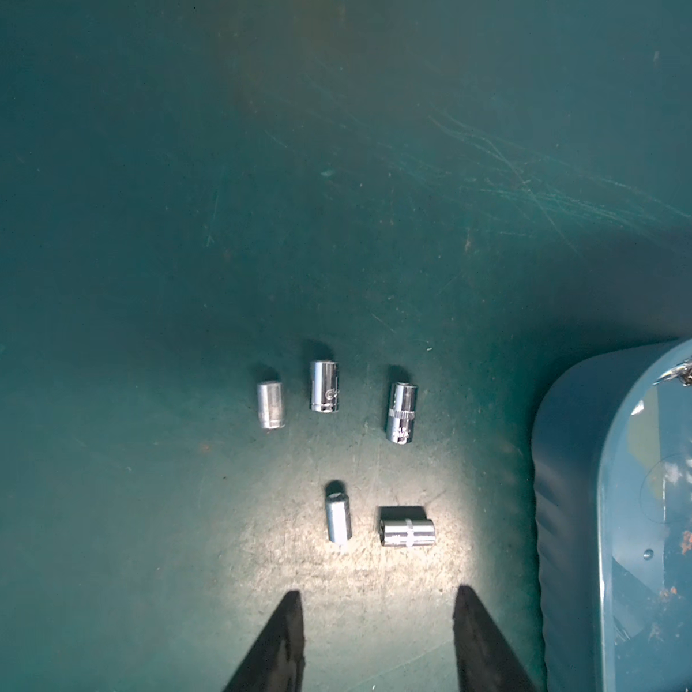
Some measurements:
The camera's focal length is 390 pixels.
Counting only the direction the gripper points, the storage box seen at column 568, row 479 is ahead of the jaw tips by 0.054 meters.
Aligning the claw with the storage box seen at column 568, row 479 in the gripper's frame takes 0.074 meters to the right and 0.021 meters down.
